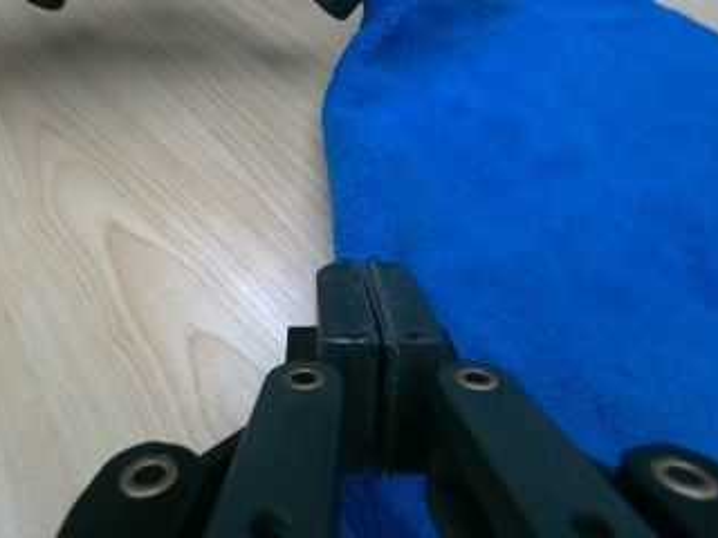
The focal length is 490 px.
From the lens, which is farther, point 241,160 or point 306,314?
point 241,160

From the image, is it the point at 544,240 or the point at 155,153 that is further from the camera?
the point at 155,153

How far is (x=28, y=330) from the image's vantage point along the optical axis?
142mm

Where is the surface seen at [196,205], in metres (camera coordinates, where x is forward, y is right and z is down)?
(0.176, -0.060, -0.024)

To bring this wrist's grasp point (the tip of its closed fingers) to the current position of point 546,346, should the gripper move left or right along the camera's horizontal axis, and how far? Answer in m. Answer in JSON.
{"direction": "right", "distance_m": 0.049}

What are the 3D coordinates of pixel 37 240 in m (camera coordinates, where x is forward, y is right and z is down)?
(0.162, -0.114, -0.010)

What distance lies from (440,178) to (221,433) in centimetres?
11.4

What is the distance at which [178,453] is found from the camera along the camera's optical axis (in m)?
0.058

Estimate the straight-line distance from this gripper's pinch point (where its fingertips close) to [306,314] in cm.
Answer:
4.3

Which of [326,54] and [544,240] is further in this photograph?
[326,54]

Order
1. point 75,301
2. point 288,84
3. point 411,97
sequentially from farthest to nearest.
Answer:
point 288,84 → point 411,97 → point 75,301

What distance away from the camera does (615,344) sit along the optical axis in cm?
13.2

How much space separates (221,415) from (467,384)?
8.4 centimetres

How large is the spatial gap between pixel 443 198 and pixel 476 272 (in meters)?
0.034

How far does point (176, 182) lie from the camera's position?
0.596 ft

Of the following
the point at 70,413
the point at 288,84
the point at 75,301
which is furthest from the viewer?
the point at 288,84

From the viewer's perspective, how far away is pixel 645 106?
0.218 m

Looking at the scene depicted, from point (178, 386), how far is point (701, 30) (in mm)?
291

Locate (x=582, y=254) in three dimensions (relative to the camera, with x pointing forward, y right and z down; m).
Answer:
(0.163, 0.071, -0.005)

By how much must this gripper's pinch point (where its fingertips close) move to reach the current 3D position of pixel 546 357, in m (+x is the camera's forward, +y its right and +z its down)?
(0.014, 0.048, 0.014)

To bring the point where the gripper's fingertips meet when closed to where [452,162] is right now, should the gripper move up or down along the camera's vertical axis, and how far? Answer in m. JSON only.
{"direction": "up", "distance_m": 0.048}

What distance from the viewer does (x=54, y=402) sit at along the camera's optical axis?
13.0cm

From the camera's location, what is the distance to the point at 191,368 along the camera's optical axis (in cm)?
13.9

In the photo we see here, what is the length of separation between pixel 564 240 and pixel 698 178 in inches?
2.67

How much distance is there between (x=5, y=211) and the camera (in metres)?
0.168

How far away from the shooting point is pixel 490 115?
20.0 cm
